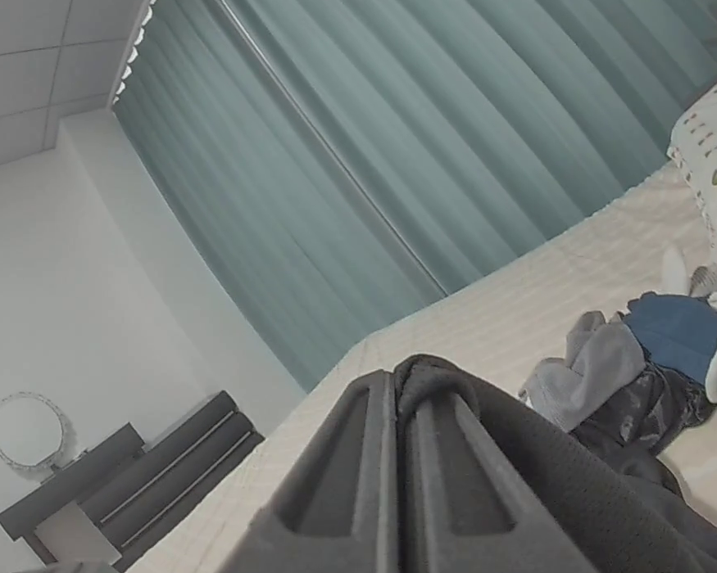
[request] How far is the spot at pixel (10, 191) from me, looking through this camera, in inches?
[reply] about 105.4 in
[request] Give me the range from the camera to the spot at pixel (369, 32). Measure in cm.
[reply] about 161.8 cm
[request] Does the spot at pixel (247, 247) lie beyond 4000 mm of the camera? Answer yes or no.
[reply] no
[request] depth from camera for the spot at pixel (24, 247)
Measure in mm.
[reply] about 2648 mm
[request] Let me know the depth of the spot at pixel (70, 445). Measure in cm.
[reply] about 247.6 cm
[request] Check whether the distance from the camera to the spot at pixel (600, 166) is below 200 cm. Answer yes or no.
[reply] yes
